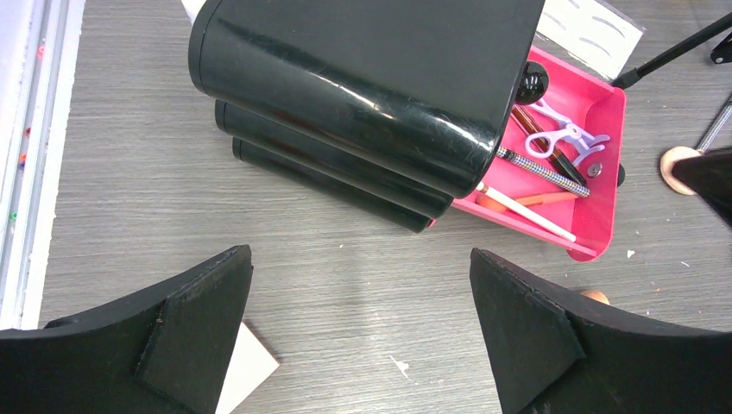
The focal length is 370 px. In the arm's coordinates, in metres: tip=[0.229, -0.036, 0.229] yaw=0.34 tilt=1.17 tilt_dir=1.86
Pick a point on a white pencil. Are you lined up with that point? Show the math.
White pencil: pixel (512, 204)
Going straight down, the gripper lands at: (336, 293)
Gap right in the picture: about 0.145 m
Gap up in the picture: about 0.069 m
Picture right, in the arm's axes = (cos(yaw), sin(yaw)) = (cos(0.34), sin(0.34)) = (0.943, 0.333)
Picture up, in the arm's axes = (-sin(yaw), cos(yaw)) = (-0.333, 0.943)
Move = gap right * picture right + gap up * picture up = 0.145 * (0.943, 0.333) + 0.069 * (-0.333, 0.943) = (0.114, 0.113) m
Goal = tip + move = (0.229, -0.036) + (0.114, 0.113) = (0.343, 0.077) m
Length of the move = sqrt(0.114^2 + 0.113^2) = 0.161 m
Lined up (within 0.02 m)? 0.161 >= 0.02, so no
